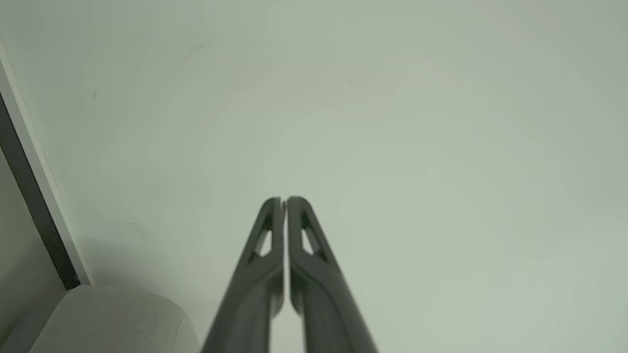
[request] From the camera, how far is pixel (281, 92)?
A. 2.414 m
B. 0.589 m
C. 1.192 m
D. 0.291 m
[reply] B
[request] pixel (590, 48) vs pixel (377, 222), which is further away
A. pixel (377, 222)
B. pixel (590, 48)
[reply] A
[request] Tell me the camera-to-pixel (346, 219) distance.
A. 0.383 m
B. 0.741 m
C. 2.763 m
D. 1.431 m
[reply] B
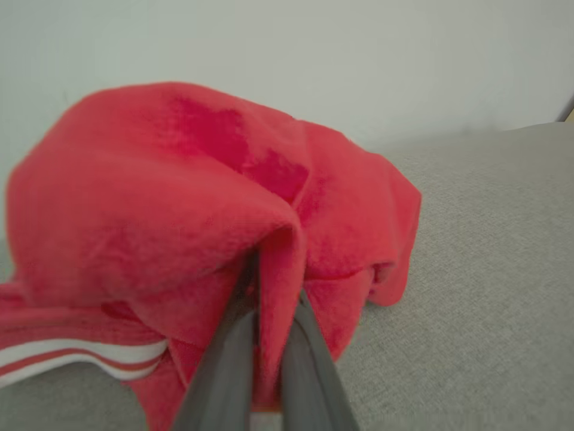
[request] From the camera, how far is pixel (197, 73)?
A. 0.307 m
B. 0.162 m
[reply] A
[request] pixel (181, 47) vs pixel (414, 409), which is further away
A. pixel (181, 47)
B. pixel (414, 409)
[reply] A
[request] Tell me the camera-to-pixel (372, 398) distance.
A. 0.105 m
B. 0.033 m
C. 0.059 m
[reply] A
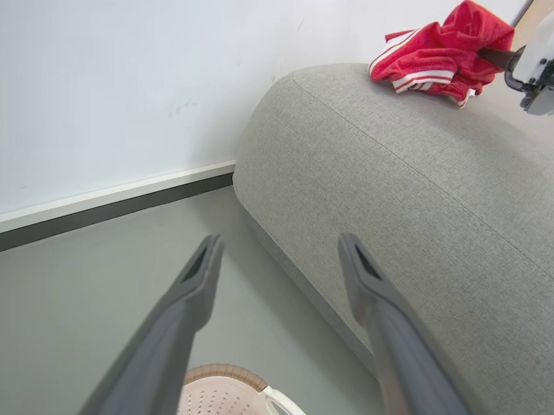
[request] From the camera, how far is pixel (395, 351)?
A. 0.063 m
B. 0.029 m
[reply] A
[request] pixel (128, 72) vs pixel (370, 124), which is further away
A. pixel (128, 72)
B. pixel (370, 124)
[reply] A
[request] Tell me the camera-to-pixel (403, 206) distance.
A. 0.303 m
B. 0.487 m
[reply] A
